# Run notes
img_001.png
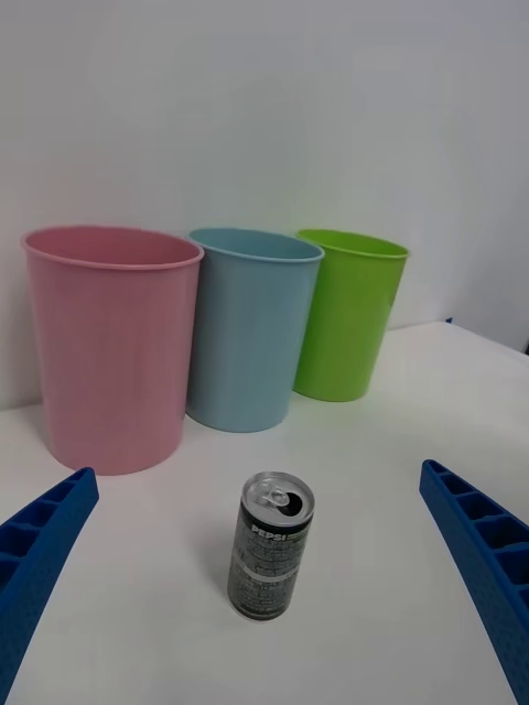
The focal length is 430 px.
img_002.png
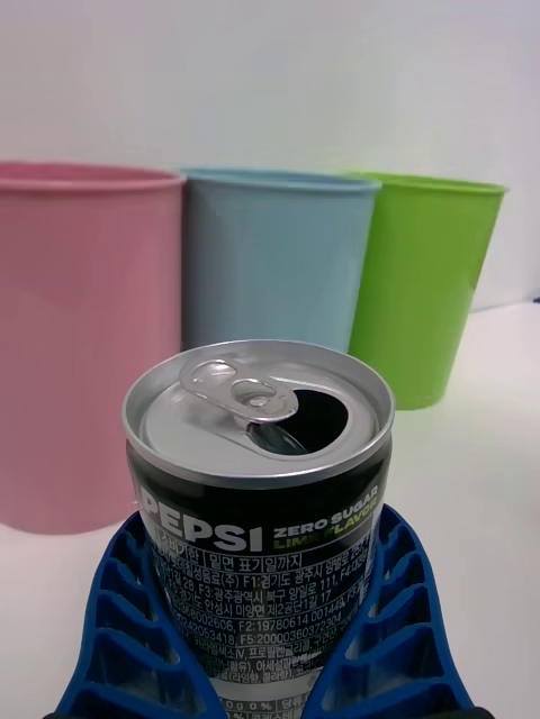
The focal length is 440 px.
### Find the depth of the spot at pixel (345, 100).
0.456 meters

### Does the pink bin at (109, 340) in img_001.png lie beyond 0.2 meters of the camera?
Yes

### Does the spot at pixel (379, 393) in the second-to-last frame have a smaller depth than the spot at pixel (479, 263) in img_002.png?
No

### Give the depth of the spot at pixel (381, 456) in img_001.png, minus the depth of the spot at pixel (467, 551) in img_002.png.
0.234 meters

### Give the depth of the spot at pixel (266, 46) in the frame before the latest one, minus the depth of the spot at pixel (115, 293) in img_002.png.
0.277 meters

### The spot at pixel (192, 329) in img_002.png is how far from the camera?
0.347 meters

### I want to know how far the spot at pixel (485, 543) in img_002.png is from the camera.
0.309 meters

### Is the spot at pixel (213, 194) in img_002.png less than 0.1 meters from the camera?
No

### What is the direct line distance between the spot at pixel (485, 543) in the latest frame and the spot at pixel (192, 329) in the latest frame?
0.265 meters

